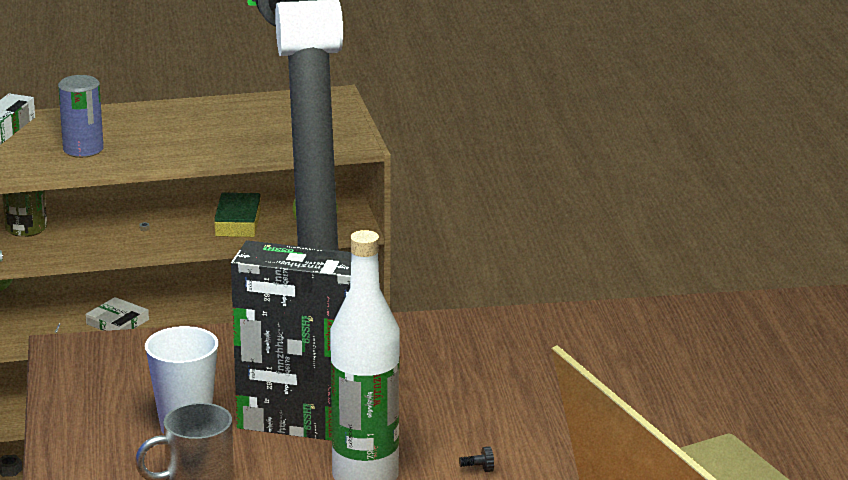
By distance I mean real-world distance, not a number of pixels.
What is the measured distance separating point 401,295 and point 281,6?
2.245 m

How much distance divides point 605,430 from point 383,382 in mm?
253

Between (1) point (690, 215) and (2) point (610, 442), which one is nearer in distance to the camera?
(2) point (610, 442)

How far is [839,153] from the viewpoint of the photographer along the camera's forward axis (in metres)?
5.329

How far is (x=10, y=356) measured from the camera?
11.279 feet

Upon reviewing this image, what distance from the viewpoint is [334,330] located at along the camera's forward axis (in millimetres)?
2288

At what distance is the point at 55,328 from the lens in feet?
11.554

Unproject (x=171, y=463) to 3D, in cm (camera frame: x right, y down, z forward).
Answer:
(-28.1, 24.9, 232.5)

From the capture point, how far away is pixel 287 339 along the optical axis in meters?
2.396

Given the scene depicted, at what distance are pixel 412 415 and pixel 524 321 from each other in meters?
0.275

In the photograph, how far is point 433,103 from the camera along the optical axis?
559.3 centimetres

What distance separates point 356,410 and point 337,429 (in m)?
0.043

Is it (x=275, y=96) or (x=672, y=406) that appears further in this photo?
(x=275, y=96)

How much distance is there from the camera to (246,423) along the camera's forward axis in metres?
2.460

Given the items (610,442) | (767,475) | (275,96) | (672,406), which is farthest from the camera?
(275,96)

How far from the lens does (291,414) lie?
8.006 feet

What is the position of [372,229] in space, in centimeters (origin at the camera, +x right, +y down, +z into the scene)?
(-8.7, -1.8, 352.5)

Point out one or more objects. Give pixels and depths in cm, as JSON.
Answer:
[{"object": "mug", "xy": [193, 444], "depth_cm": 229.9}, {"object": "bolt", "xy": [480, 459], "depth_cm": 237.9}]
